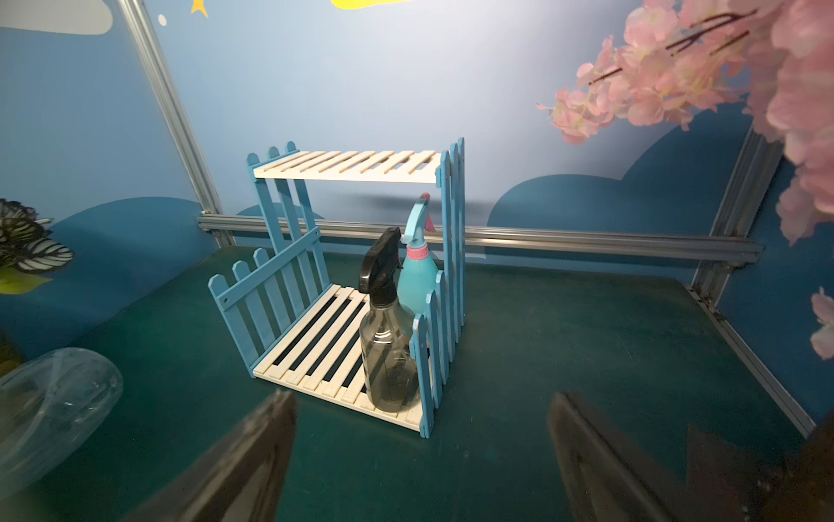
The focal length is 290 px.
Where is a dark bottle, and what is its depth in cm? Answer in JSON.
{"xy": [388, 357], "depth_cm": 35.4}
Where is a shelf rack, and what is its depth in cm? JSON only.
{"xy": [352, 166], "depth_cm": 39.6}
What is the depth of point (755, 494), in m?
0.29
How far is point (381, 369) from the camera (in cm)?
36.0
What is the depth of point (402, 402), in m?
0.38
